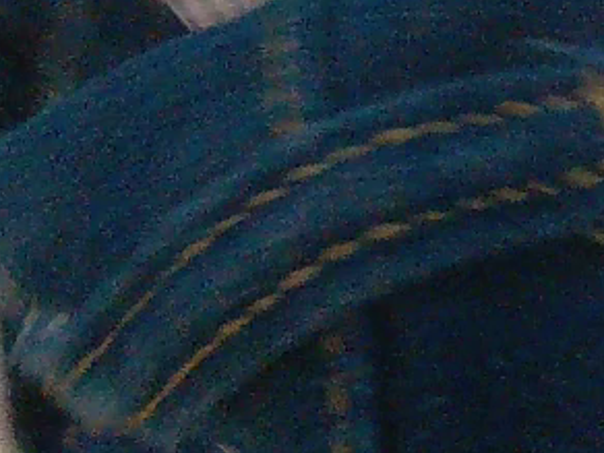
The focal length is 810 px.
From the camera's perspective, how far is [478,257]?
6.3 cm

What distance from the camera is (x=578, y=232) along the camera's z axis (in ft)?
0.208

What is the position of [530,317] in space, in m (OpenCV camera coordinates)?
(0.018, 0.007, 0.062)

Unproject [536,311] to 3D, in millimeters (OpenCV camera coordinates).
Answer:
(18, 7, 62)

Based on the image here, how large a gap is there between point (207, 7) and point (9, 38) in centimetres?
7.3

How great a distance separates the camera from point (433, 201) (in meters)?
0.065

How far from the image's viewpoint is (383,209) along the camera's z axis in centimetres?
6.6

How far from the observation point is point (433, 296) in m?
0.064

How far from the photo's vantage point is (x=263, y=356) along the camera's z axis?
6.7 centimetres

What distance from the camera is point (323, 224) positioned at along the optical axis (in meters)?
0.067

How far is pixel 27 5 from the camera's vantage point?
296mm

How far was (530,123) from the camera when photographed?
0.219 ft

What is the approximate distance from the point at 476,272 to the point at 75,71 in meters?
0.253

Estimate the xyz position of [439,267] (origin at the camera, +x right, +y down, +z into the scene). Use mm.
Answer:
(11, 3, 64)
